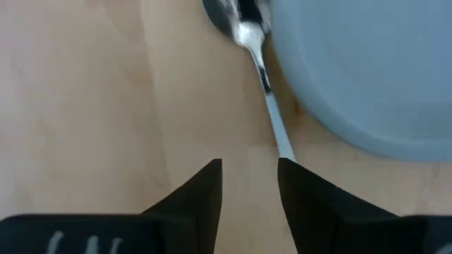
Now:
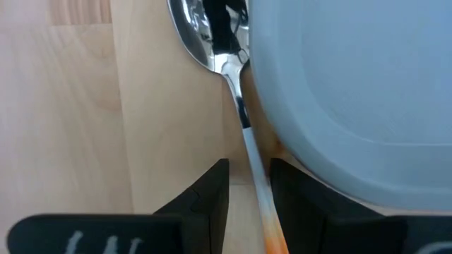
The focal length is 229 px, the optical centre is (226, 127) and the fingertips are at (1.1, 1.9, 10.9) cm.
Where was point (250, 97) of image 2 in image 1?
[272, 68]
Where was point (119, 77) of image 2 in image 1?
[148, 51]
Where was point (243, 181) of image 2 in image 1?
[266, 143]
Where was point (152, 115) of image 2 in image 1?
[181, 85]
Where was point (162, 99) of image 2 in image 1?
[189, 70]
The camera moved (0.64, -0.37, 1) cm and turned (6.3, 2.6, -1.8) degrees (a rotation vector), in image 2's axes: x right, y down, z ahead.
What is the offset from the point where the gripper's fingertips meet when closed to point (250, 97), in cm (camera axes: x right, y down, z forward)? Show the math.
In image 1: (272, 68)
Lens distortion: small
Corrected for the turn = (272, 68) rotated by (-6.3, -2.6, 1.8) degrees = (262, 96)
Shift in x = 262 - 250 = 12 px
Pixels from centre = 262 - 226 = 36 px
Depth = (focal length * move right - pixels from centre * move ahead) / shift = (229 * 0.64 - 36 * 1) / 12 = (146.56 - 36) / 12 = 110.56 / 12 = 9.2 cm
Right of the camera = (x - centre x) * depth / focal length = (250 - 226) * 9.2 / 229 = 1.0 cm
Down from the camera = (y - centre y) * depth / focal length = (97 - 127) * 9.2 / 229 = -1.2 cm
Offset = (right, down, depth) - fingertips = (1.0, -1.2, 9.2) - (1.1, 1.9, 10.9) = (-0.1, -3.1, -1.7) cm
Between the fingers? no
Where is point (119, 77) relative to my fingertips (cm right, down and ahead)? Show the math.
In image 1: (148, 51)
Lens distortion: small
Corrected for the turn = (148, 51) rotated by (-6.3, -2.6, 1.8) degrees = (141, 75)
Shift in x = 141 - 119 = 22 px
Pixels from centre = 141 - 226 = -85 px
Depth = (focal length * move right - pixels from centre * move ahead) / shift = (229 * 0.64 - (-85) * 1) / 22 = (146.56 - (-85)) / 22 = 231.56 / 22 = 10.5 cm
Right of the camera = (x - centre x) * depth / focal length = (119 - 226) * 10.5 / 229 = -4.9 cm
Down from the camera = (y - centre y) * depth / focal length = (77 - 127) * 10.5 / 229 = -2.3 cm
Offset = (right, down, depth) - fingertips = (-4.9, -2.3, 10.5) - (1.1, 1.9, 10.9) = (-6.0, -4.2, -0.4) cm
Between the fingers? no
